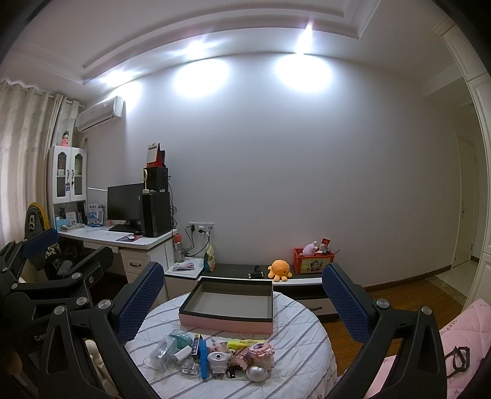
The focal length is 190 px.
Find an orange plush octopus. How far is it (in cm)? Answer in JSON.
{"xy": [277, 269], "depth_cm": 136.2}
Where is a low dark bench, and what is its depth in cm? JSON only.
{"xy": [239, 269], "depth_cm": 156.6}
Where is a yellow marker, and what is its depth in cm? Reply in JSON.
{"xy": [245, 342], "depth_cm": 39.8}
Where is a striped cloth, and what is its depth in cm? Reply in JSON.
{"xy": [304, 347], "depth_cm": 36.8}
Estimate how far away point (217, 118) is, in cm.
157.4
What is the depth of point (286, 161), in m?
1.546
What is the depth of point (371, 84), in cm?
133.2
